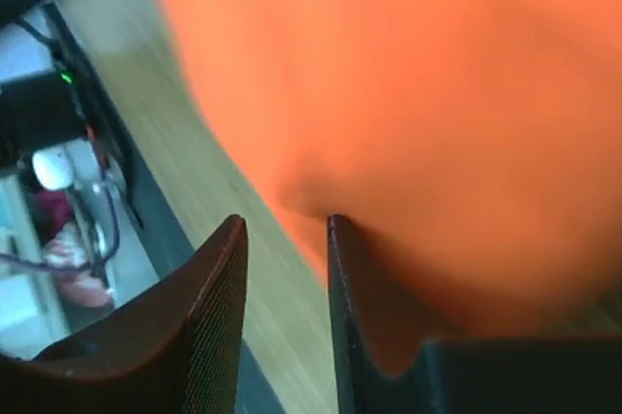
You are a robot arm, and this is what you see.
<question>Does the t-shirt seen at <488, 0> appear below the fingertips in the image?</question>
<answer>no</answer>
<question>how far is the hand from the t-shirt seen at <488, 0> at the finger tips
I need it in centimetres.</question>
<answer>7.3</answer>
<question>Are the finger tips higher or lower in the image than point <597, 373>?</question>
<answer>higher</answer>
